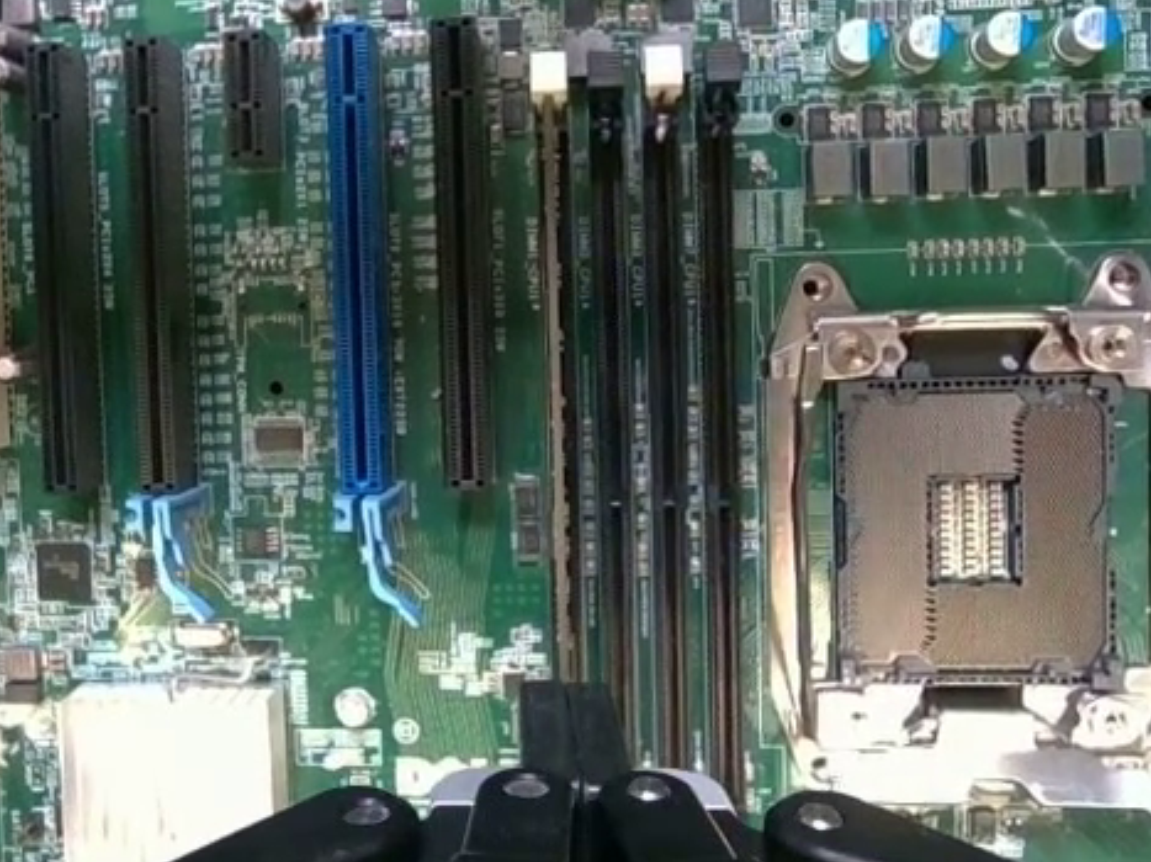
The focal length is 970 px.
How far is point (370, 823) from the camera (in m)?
0.090
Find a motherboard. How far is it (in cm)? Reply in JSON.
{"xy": [292, 360], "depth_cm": 19.9}
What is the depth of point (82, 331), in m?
0.198
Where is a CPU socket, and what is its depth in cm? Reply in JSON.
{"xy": [974, 513], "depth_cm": 18.5}
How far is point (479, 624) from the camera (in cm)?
19.6
